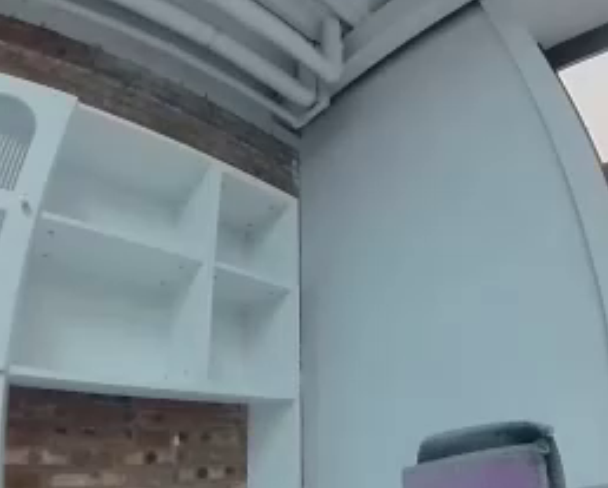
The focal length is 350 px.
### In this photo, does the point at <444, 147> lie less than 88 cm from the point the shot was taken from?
no

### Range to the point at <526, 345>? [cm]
82.5

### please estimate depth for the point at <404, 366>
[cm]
104.7

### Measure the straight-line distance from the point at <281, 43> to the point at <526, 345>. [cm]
131.6

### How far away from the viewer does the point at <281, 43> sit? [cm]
136.2

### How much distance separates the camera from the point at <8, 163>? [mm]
639

